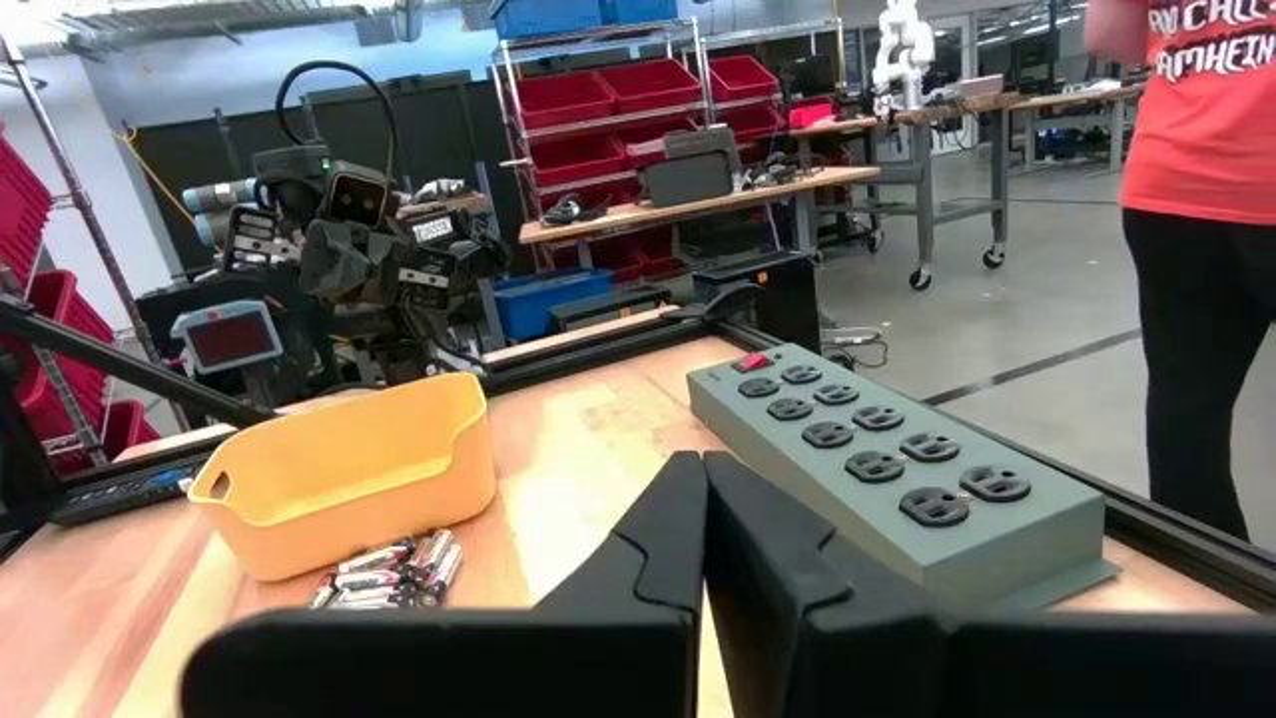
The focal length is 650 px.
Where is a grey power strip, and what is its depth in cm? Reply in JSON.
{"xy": [981, 525], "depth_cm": 31.7}
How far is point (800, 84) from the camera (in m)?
4.148
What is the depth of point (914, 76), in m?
3.374
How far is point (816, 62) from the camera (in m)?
4.147
